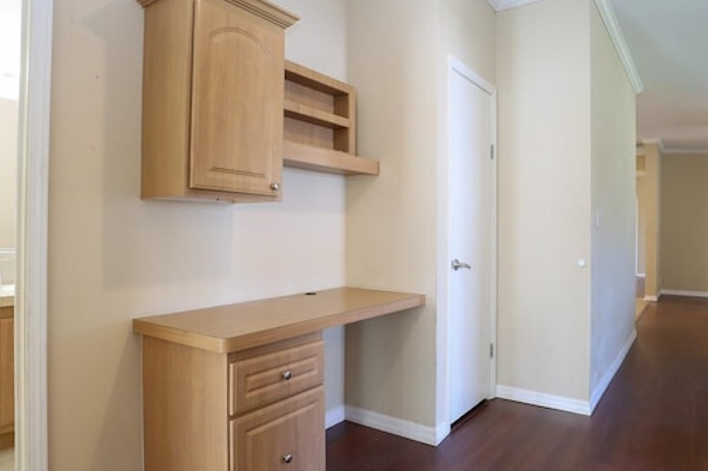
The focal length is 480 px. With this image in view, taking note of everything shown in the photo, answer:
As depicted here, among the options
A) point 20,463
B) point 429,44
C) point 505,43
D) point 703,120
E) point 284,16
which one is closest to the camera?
point 20,463

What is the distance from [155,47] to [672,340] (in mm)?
5462

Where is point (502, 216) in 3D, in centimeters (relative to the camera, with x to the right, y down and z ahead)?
(104, -13, 331)

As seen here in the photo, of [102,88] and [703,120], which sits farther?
[703,120]

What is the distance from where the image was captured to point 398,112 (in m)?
2.75

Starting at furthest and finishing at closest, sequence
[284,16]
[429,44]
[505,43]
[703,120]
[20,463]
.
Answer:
[703,120]
[505,43]
[429,44]
[284,16]
[20,463]

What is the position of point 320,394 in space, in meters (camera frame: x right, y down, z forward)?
(-0.13, 0.65, 1.97)

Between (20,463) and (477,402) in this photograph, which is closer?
(20,463)

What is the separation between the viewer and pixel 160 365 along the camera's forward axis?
1.86 m

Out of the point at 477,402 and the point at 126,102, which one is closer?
the point at 126,102

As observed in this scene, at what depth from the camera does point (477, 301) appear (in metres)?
3.07

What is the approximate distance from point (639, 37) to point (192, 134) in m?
3.77

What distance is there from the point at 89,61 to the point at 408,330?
1930 millimetres

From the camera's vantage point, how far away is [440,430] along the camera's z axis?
2604mm

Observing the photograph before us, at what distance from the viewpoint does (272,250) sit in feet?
8.26

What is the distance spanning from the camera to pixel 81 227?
5.90 feet

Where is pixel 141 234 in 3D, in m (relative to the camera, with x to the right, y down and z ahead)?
(-0.84, 0.00, 1.97)

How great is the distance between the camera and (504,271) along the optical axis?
3.30 m

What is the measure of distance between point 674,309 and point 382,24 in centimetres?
659

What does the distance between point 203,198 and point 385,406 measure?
1.62 metres

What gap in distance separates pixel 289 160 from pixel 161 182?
2.09ft

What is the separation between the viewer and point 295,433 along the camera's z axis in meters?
1.86

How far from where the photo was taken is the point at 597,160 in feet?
10.5
